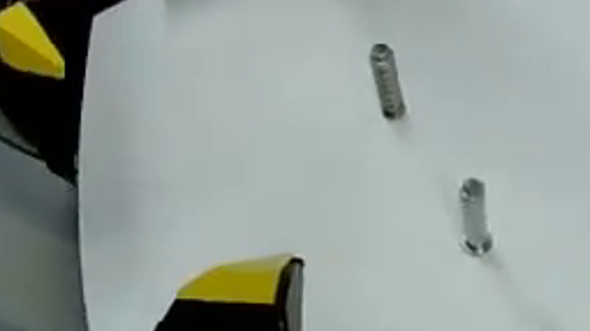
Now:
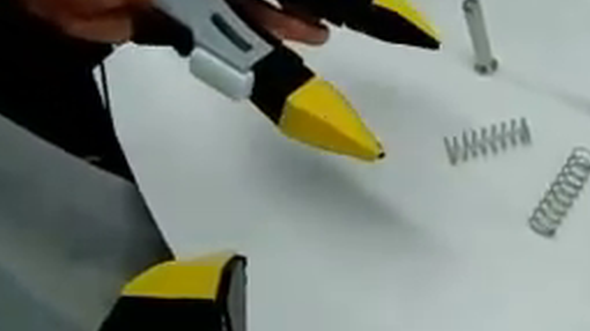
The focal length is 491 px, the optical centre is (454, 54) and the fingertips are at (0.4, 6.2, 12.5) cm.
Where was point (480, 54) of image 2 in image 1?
[471, 232]
